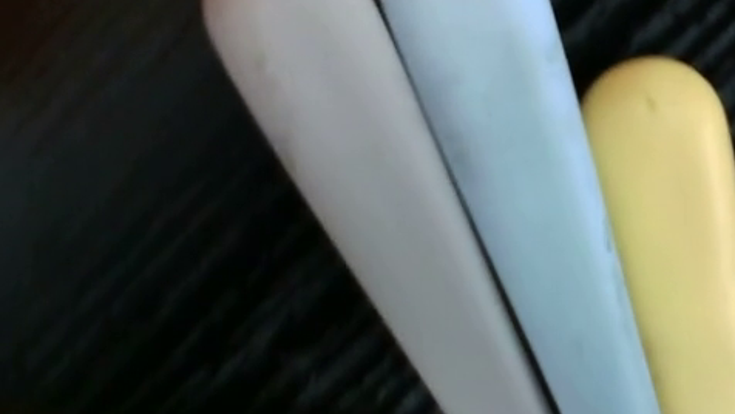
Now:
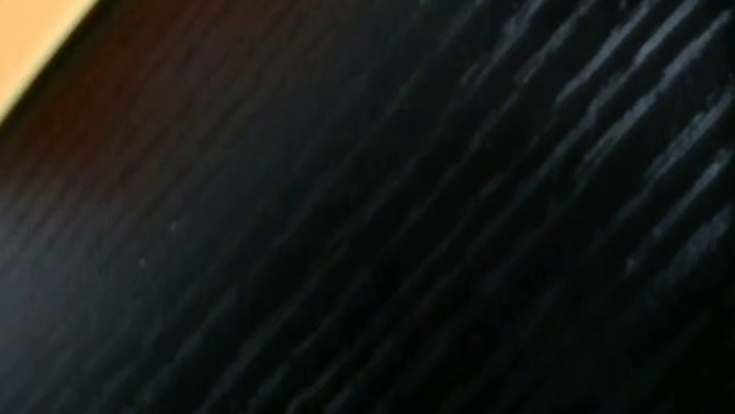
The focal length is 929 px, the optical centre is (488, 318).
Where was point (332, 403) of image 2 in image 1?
[195, 221]
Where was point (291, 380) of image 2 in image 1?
[158, 199]
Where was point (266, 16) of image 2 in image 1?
out of view
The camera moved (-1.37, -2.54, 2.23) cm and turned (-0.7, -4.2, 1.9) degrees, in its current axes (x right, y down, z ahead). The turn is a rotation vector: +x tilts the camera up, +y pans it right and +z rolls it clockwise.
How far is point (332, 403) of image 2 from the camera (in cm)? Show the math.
In image 1: (195, 221)
Lens distortion: small
Without the rotation = (195, 221) rotated by (0.7, 4.2, -1.9) degrees = (265, 220)
Shift in y = 220 - 403 = -183 px
Pixels from centre = 220 - 318 = -98 px
Depth = (focal length * move down - pixels from centre * move ahead) / shift = (929 * (-2.54) - (-98) * 2.23) / (-183) = (-2359.66 - (-218.54)) / (-183) = -2141.12 / (-183) = 11.7 cm
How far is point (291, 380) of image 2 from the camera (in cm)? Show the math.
In image 1: (158, 199)
Lens distortion: small
Without the rotation = (158, 199) rotated by (0.7, 4.2, -1.9) degrees = (229, 200)
Shift in y = 200 - 380 = -180 px
Pixels from centre = 200 - 318 = -118 px
Depth = (focal length * move down - pixels from centre * move ahead) / shift = (929 * (-2.54) - (-118) * 2.23) / (-180) = (-2359.66 - (-263.14)) / (-180) = -2096.52 / (-180) = 11.6 cm
